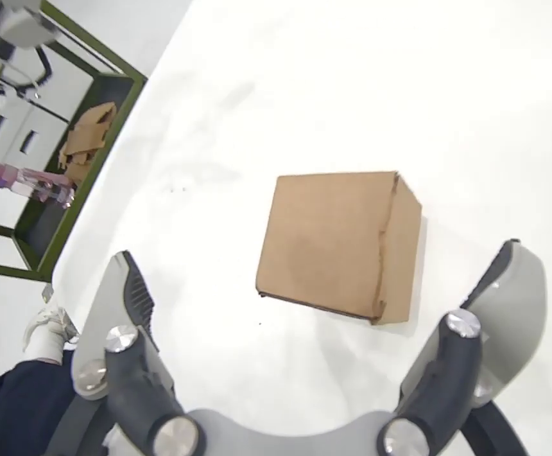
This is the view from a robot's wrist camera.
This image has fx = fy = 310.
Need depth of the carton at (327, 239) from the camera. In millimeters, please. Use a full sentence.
Relative to the camera, the carton at (327, 239) sits at a depth of 182 mm.
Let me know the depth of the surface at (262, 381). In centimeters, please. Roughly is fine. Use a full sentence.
From the viewpoint of this photo, the surface at (262, 381) is 27 cm away.
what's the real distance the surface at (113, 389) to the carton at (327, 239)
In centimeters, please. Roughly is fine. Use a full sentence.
The surface at (113, 389) and the carton at (327, 239) are 13 cm apart.
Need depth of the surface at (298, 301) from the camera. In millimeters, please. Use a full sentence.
The estimated depth of the surface at (298, 301) from the camera is 182 mm.
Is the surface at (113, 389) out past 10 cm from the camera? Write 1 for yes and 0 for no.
0
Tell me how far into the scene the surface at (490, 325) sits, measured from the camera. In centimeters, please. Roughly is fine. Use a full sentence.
From the lens, the surface at (490, 325) is about 7 cm away.
